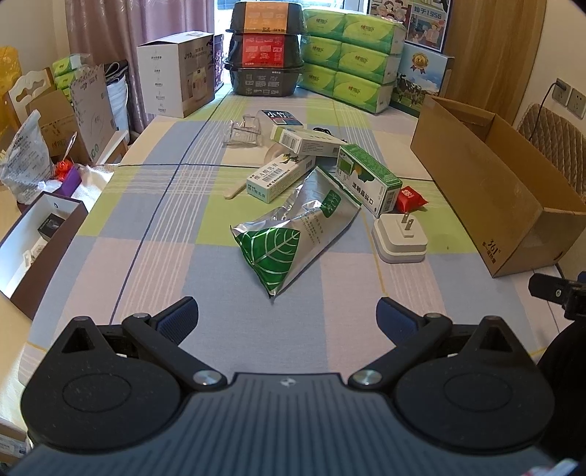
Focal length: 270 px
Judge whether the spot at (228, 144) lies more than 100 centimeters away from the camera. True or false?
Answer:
false
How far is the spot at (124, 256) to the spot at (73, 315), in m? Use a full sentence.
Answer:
Going straight from the spot at (124, 256) to the spot at (73, 315) covers 0.099 meters.
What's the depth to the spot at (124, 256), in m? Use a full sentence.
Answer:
The depth of the spot at (124, 256) is 0.291 meters.
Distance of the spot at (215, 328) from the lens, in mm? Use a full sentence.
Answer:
In camera coordinates, the spot at (215, 328) has a depth of 244 millimeters.
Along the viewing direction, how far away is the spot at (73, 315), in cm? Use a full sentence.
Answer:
Looking through the camera, the spot at (73, 315) is about 22.7 centimeters away.
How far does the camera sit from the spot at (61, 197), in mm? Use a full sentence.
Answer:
In camera coordinates, the spot at (61, 197) has a depth of 599 millimeters.
